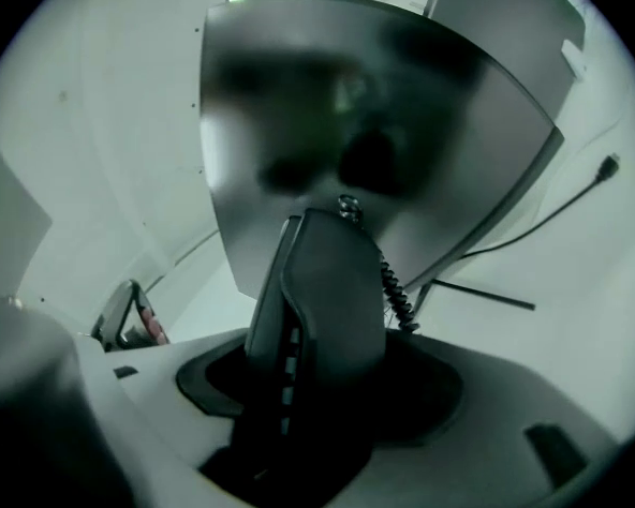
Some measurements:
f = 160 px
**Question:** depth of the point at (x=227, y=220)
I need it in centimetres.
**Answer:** 25.9 cm

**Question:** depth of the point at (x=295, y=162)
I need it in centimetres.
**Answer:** 15.7 cm

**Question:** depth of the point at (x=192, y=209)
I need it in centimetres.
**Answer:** 244.7 cm

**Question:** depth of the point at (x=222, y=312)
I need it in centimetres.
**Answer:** 214.4 cm

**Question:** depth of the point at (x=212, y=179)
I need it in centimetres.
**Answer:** 20.6 cm

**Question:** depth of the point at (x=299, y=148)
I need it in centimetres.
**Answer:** 14.5 cm

